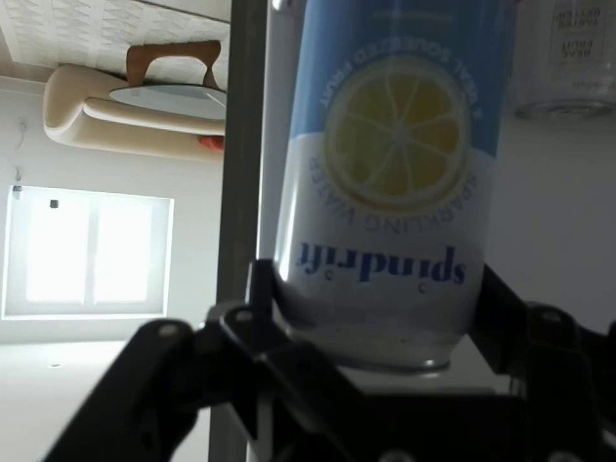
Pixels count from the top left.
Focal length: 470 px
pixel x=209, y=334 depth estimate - 12.0 cm.
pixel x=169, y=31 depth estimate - 355.0 cm.
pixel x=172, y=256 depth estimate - 573.7 cm.
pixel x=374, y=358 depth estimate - 12.7 cm.
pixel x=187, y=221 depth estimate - 582.3 cm.
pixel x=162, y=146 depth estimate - 533.9 cm.
